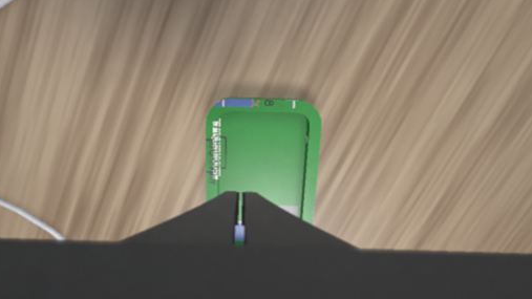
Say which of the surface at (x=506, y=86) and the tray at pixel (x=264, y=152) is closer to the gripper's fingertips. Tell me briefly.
It's the tray at pixel (x=264, y=152).

